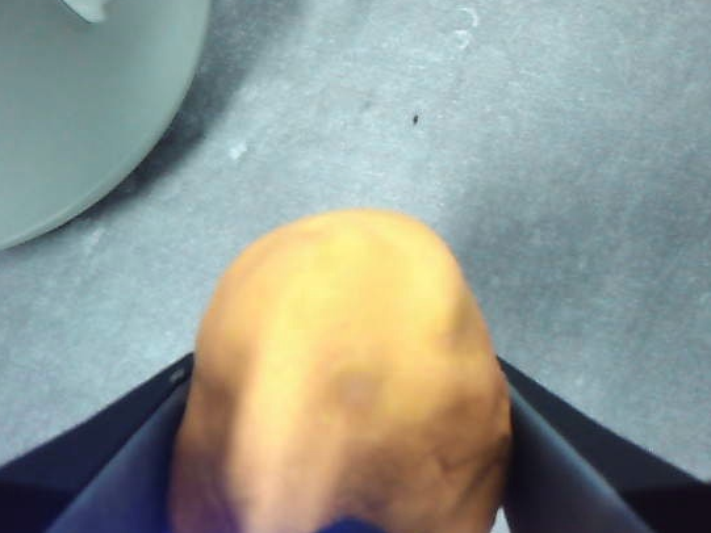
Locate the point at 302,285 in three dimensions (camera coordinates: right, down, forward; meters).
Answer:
(-0.008, 0.003, 0.092)

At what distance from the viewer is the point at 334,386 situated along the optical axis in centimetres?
8.5

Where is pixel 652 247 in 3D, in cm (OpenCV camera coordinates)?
(12.8, -0.8, 26.1)

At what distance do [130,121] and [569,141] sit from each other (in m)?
0.191

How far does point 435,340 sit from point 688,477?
4.0cm

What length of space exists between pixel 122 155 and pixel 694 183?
9.72 inches

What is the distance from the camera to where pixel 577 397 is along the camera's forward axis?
25.4cm

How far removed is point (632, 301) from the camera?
0.847ft

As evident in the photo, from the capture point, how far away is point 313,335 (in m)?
0.088

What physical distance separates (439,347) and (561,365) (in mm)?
183

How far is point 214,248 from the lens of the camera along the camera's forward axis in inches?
10.95

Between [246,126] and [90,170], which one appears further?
[246,126]

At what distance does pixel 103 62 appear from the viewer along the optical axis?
20.8 cm

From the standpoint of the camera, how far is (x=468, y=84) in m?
0.281

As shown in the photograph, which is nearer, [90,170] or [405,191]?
[90,170]

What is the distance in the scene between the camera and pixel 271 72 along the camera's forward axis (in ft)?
0.957

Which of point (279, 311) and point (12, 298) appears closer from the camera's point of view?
point (279, 311)

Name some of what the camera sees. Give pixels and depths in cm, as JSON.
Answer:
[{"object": "potato", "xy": [343, 336], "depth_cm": 8.8}, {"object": "pot", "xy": [42, 99], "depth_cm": 19.6}]
